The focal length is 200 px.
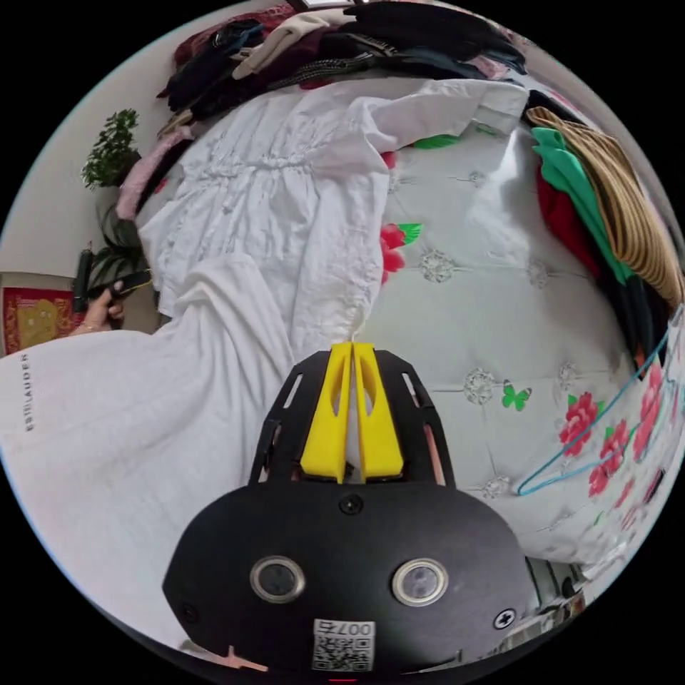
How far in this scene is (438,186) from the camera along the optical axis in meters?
0.143

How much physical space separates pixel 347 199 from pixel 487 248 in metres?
0.136

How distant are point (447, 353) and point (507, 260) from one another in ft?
0.338

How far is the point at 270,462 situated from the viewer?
60 millimetres

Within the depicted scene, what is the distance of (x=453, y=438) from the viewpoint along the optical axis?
0.140m

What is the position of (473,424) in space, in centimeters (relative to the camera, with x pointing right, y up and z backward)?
(10.6, -6.1, -13.7)

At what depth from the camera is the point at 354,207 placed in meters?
0.158

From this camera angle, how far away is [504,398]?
131 millimetres

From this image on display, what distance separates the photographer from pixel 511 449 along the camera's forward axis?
0.412ft

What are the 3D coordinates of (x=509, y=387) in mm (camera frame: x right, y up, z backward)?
(137, -31, -130)

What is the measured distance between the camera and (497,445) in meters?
0.130

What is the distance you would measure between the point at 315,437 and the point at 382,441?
0.93 inches

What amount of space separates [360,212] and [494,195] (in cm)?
14.1

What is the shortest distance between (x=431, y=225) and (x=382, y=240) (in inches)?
1.83

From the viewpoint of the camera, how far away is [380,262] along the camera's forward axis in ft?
0.505

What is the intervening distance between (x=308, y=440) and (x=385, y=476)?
0.029m

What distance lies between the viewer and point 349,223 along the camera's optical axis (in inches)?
6.27

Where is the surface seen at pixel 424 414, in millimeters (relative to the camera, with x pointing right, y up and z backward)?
(31, -26, -72)
